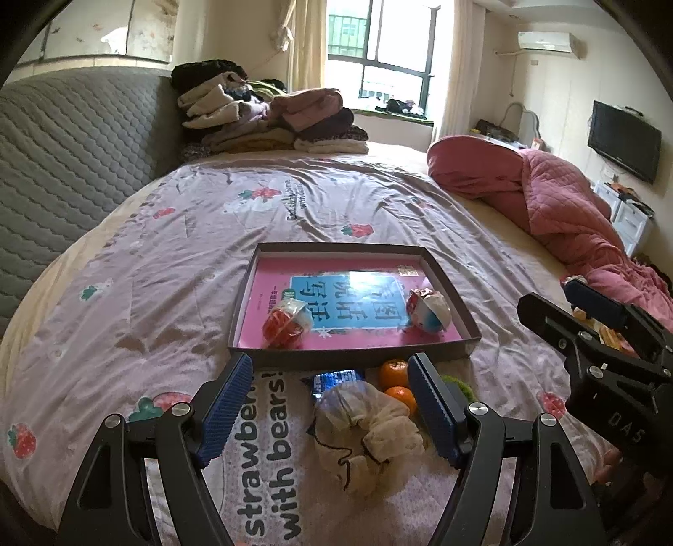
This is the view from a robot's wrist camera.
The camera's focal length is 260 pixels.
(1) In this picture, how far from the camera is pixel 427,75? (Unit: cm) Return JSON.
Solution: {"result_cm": 248.3}
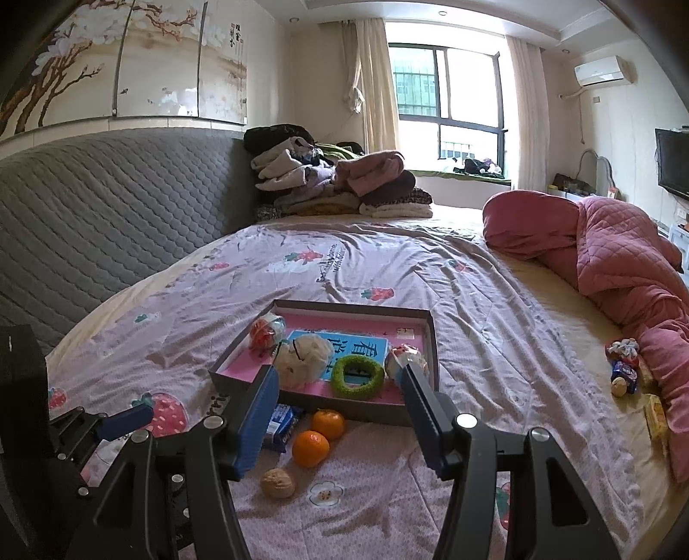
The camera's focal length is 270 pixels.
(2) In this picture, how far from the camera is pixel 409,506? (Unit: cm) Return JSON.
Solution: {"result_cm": 19.0}
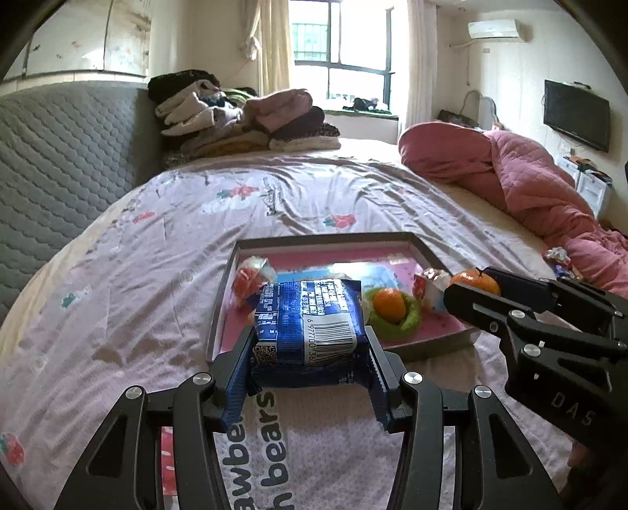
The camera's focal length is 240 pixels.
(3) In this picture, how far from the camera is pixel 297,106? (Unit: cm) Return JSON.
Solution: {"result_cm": 102.7}
